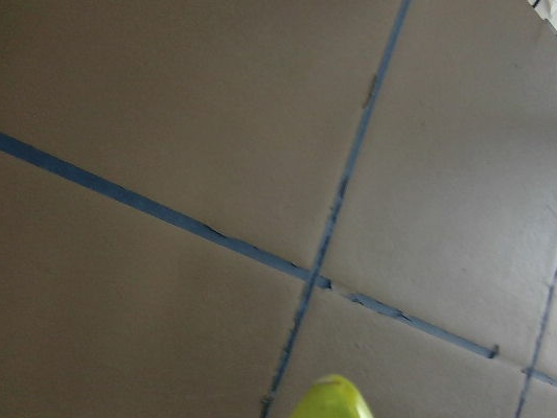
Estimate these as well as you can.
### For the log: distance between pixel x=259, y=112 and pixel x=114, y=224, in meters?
~0.142 meters

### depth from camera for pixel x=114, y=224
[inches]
I'd estimate 13.2 inches.

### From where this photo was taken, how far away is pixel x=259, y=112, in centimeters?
It's about 38.9 centimeters away.

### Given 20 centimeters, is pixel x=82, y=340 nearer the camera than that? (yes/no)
no

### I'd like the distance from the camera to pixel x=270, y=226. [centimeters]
About 40.5 centimeters.

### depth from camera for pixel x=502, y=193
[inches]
Somewhere near 22.7 inches.

